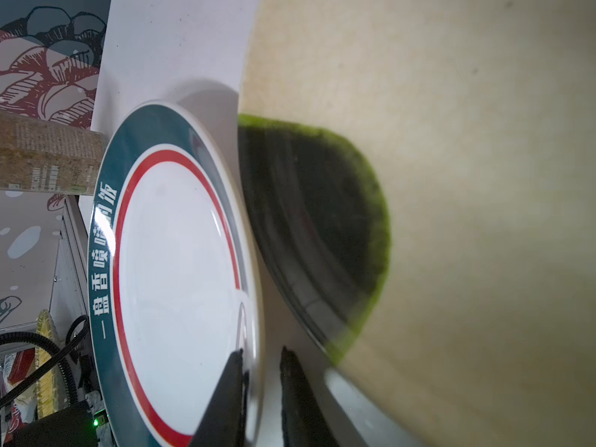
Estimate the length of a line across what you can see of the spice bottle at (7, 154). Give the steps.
Physical size: about 6.1 cm
Opposite edges: (1, 190), (16, 114)
Size in the image = sqrt((16 - 1)^2 + (190 - 114)^2) = 77 px
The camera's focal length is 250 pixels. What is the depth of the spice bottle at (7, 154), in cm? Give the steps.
Depth = focal length * physical size / size in the image = 250 * 6.1 / 77 = 19.8 cm
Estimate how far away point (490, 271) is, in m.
0.053
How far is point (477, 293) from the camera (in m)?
0.055
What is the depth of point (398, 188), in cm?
6.4
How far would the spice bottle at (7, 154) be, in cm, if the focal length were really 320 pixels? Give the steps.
Depth = focal length * physical size / size in the image = 320 * 6.1 / 77 = 25.4 cm
